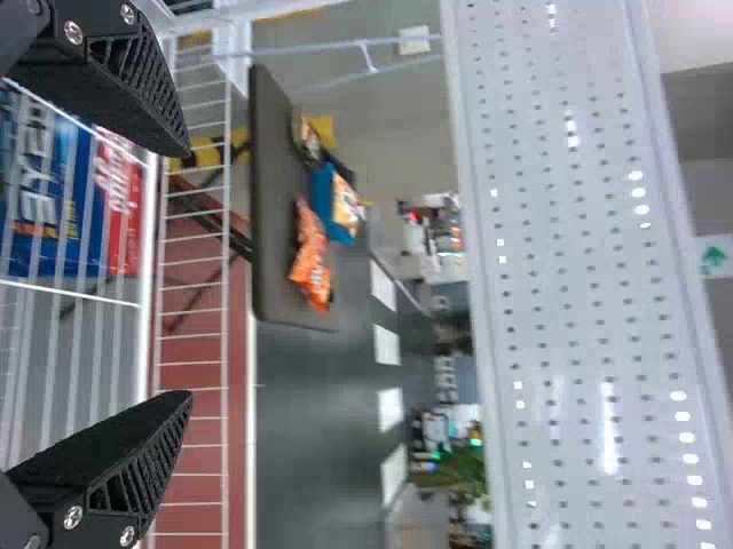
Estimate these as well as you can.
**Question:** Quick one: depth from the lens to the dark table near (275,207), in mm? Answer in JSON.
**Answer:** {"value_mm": 1313}

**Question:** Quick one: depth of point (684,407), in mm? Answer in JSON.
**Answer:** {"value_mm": 358}

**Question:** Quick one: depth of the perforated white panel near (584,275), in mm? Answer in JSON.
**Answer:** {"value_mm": 393}

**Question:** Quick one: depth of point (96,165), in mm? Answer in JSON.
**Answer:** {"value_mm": 460}

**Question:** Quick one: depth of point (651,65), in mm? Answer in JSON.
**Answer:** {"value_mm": 419}

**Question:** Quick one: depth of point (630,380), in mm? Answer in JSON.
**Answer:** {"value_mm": 369}

